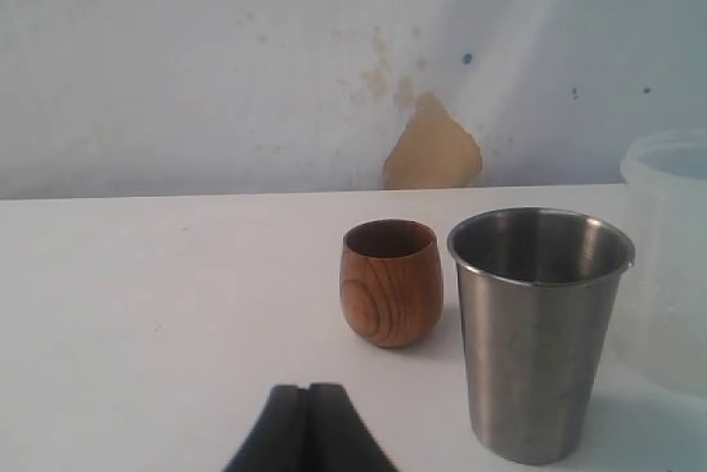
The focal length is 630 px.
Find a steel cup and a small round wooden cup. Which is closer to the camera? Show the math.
Steel cup: at (536, 331), depth ≈ 30.4 cm
Small round wooden cup: at (391, 282), depth ≈ 42.1 cm
Compare the depths: 30.4 < 42.1
Closer to the camera: steel cup
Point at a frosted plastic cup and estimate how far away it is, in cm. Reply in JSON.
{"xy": [671, 266], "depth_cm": 36.5}
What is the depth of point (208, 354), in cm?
46.9
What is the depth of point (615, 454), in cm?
35.4
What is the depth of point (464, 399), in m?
0.404
